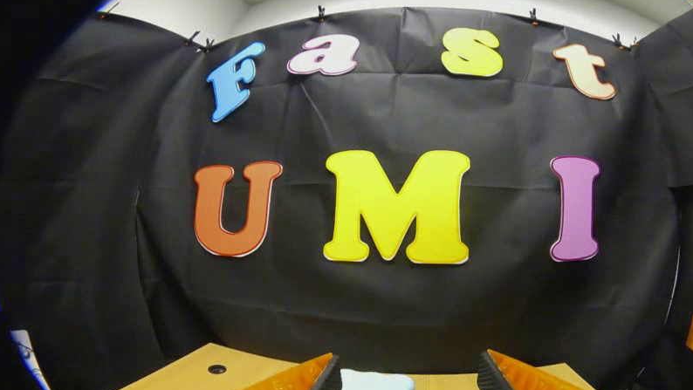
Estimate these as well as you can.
> Camera distance of pixel (191, 336)? A rough figure will do.
717 millimeters.
> Estimate depth: pixel (528, 78). A rough figure will do.
607 millimeters.
> I wonder if pixel (184, 275) is further away from the camera than pixel (353, 306). (yes/no)
Yes.
> What depth would a depth sensor at the camera report for pixel (569, 354)? A rough figure will do.
433 millimeters.
> Does the gap between the lens and pixel (206, 314) exceed 400 millimeters? (yes/no)
Yes.
> Can you tell how far pixel (581, 103) is from the camera? A rough figure will do.
544 millimeters.
